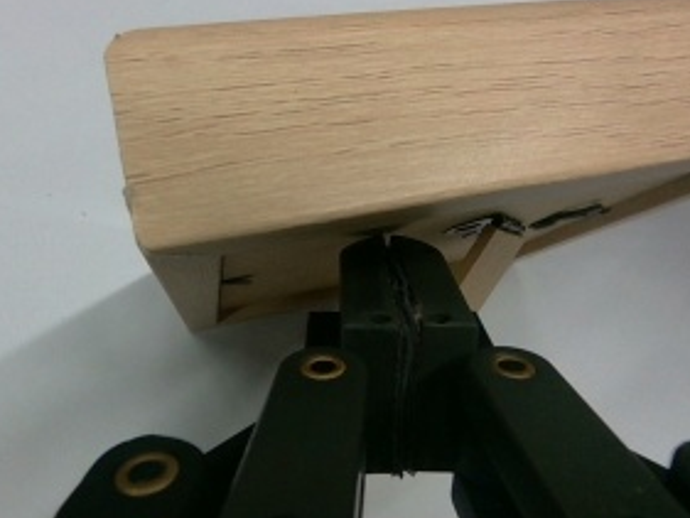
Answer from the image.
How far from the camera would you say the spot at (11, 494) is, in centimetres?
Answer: Roughly 14.0 centimetres.
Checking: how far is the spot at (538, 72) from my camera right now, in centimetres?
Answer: The depth is 8.4 centimetres.
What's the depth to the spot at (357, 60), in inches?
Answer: I'd estimate 3.1 inches.
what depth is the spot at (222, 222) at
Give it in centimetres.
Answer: About 6.9 centimetres from the camera.
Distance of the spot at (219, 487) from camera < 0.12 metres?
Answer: yes
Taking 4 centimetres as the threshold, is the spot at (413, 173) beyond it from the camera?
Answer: yes
